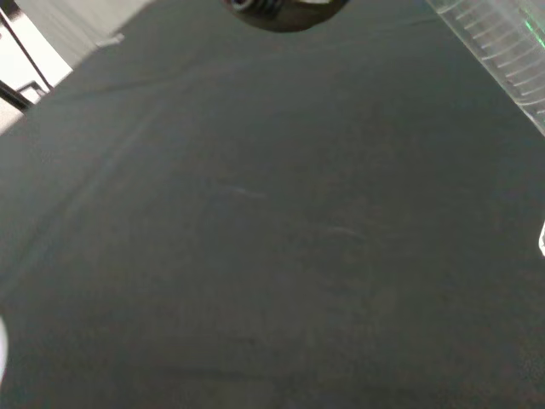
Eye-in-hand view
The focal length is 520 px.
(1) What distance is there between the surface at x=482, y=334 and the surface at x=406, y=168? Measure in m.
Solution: ~0.126 meters
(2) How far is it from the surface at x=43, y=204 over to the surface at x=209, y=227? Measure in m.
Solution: ~0.194 meters
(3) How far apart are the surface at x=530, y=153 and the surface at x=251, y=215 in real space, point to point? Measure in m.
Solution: ~0.167 meters
